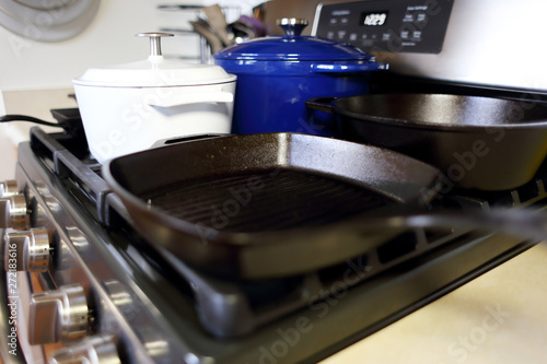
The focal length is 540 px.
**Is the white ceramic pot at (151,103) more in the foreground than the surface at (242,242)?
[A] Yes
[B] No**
B

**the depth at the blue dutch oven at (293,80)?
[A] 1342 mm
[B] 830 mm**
B

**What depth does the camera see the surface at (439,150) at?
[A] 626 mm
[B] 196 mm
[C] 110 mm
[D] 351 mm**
A

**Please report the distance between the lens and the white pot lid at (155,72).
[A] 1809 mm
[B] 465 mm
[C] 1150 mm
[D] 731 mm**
D

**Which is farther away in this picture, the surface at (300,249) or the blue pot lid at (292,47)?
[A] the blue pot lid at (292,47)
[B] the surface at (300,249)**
A

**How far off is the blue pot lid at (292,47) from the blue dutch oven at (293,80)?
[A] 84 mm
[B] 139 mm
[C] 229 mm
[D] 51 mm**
D

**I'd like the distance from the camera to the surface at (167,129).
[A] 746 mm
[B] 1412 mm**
A

